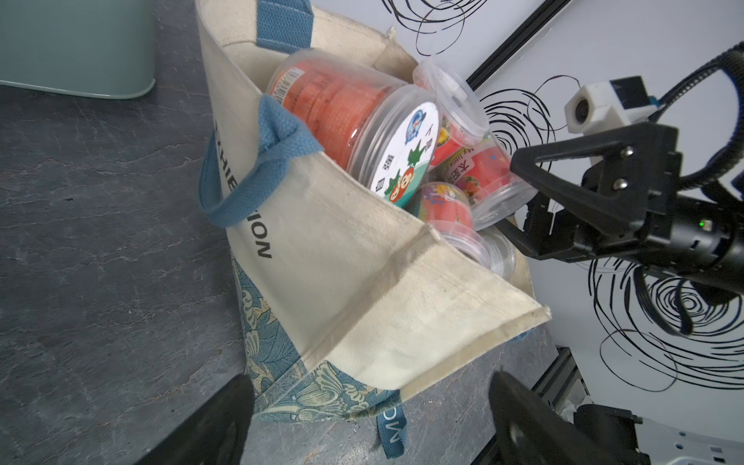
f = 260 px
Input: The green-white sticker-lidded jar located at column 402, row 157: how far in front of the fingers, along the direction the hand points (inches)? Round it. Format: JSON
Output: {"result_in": 4}
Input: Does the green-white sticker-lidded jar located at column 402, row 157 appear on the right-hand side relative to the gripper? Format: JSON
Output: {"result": true}
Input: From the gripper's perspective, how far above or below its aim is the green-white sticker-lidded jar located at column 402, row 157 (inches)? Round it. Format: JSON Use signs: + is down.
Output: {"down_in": -2}
